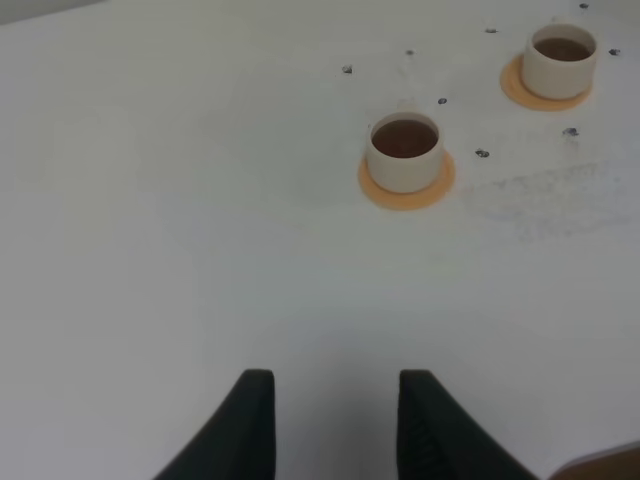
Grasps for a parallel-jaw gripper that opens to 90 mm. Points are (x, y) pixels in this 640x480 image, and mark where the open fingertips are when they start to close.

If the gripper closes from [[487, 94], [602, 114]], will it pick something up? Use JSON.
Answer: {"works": false, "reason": "slips"}

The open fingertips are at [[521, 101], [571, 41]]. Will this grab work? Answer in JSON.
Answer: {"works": true}

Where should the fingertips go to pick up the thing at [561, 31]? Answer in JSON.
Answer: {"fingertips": [[502, 64], [613, 87]]}

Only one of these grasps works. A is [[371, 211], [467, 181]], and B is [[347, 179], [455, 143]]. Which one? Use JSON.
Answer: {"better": "B", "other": "slips"}

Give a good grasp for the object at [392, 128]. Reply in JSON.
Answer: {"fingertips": [[352, 164], [457, 162]]}

